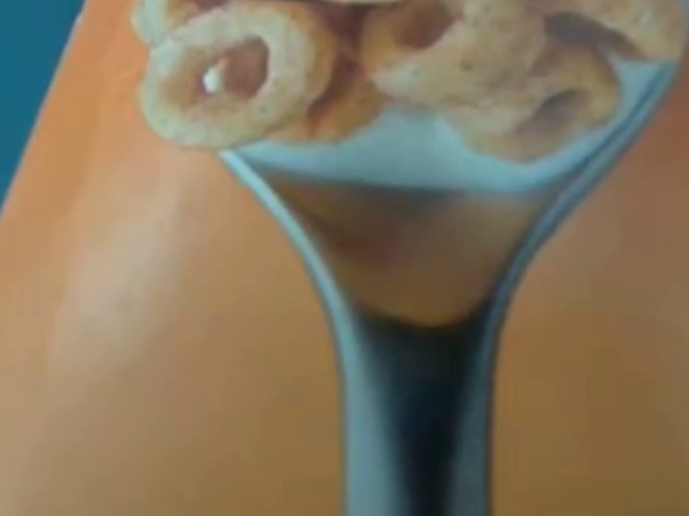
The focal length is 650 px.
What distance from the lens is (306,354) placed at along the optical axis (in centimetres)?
6.4

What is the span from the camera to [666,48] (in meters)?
0.074

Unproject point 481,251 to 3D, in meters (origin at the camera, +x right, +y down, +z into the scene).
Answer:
(0.014, -0.001, 0.067)

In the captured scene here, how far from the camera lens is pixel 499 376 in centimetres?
6.4

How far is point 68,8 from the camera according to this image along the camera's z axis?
1.246 feet

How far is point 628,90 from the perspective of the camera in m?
0.072

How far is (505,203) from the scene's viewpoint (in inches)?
2.69

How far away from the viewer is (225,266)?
66mm

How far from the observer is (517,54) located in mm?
72

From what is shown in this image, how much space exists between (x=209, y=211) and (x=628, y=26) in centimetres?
5.1

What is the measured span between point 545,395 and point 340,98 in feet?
0.123

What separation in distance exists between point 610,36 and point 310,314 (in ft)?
0.151

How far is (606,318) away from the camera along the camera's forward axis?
0.212 feet

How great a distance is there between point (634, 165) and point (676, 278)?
13 mm

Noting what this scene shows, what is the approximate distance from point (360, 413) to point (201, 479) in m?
0.016

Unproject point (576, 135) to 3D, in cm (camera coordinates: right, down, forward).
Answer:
(2.5, -1.3, 7.0)

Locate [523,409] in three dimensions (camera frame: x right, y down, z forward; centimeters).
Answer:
(1.7, 1.5, 6.3)

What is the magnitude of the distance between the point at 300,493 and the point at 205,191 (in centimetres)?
3.3
